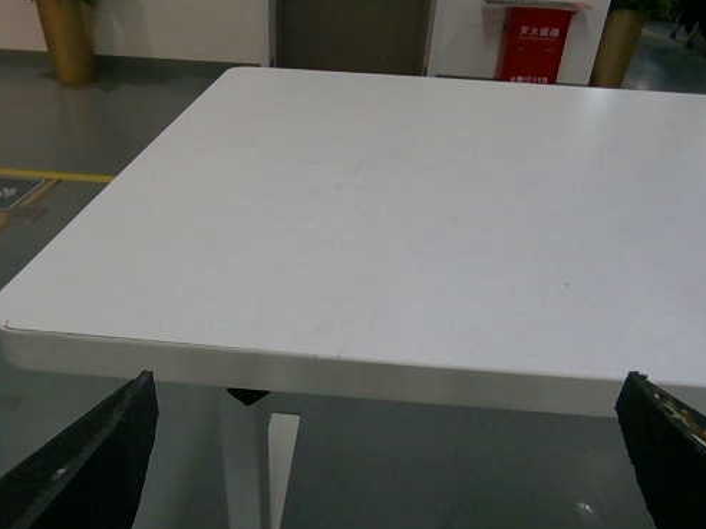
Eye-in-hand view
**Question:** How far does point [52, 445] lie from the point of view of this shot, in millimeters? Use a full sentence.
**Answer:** From the viewpoint of this photo, point [52, 445] is 78 mm away.

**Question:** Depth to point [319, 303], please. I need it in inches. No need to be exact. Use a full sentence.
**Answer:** Point [319, 303] appears at a camera distance of 13 in.

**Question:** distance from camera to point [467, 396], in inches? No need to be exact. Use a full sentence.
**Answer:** Point [467, 396] appears at a camera distance of 11 in.

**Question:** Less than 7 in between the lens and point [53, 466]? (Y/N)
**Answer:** Y

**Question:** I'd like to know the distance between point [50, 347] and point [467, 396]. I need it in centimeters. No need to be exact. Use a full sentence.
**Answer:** The 3D distance between point [50, 347] and point [467, 396] comes to 21 cm.

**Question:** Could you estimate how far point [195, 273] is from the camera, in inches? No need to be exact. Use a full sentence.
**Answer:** From the lens, point [195, 273] is about 13 in away.

